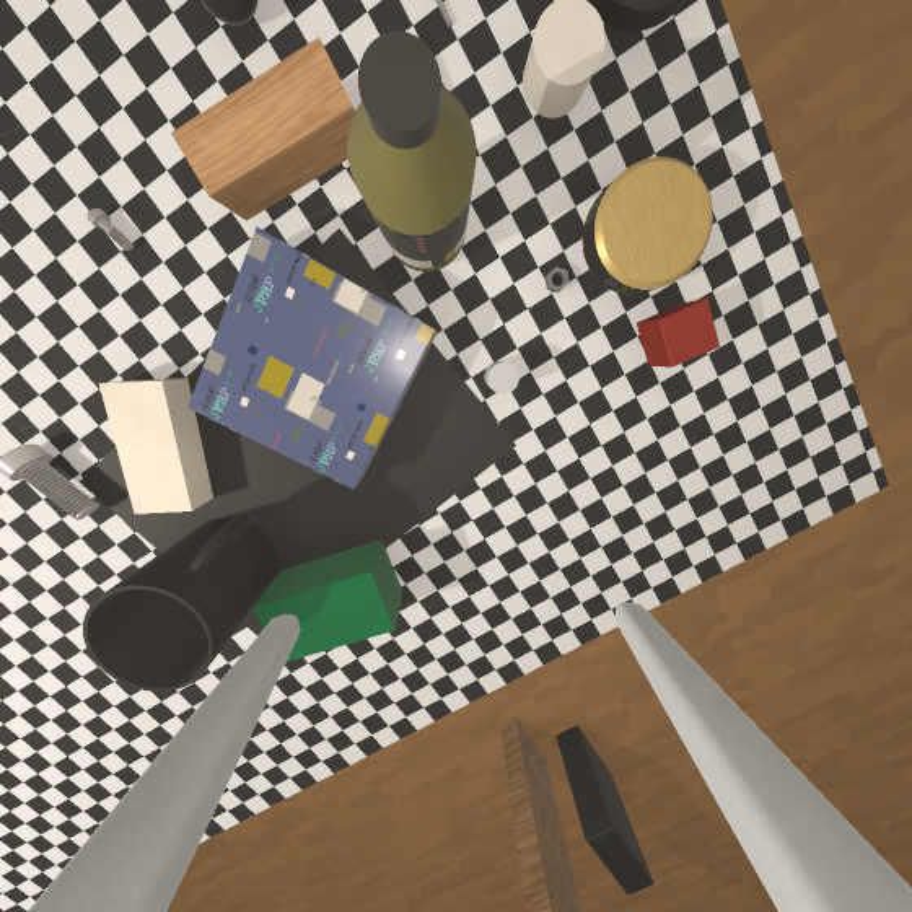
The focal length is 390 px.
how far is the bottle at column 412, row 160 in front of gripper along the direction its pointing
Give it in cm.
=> That'd be 10.9 centimetres.
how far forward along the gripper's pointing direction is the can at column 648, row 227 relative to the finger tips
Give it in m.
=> The can at column 648, row 227: 0.223 metres.
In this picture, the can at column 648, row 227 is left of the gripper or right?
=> My answer: right.
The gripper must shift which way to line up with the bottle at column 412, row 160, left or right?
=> Going by the photo, left.
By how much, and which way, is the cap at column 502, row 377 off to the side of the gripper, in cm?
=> About 4.0 centimetres to the right.
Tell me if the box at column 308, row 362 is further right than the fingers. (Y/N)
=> N
